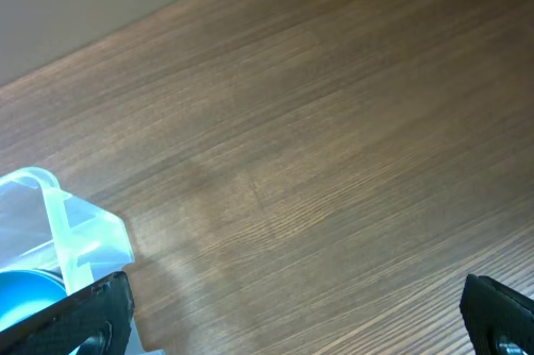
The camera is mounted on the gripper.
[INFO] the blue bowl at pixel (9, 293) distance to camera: 0.349 meters.
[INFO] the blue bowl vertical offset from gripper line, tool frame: 0.195 meters down.
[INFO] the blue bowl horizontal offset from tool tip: 0.304 meters to the left.
